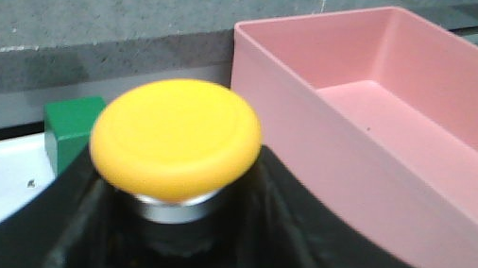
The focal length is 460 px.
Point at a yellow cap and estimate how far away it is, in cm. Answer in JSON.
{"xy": [174, 141], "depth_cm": 10.0}
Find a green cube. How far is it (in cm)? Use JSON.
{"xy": [71, 118], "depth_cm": 36.9}
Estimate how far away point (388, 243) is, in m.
0.314
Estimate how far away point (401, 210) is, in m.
0.300
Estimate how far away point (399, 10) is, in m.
0.549
